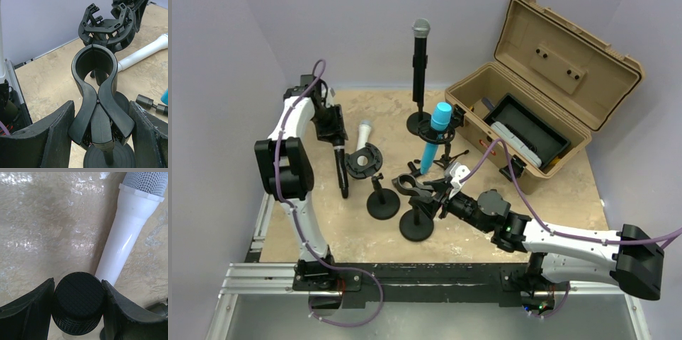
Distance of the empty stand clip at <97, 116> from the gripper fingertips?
1.3 inches
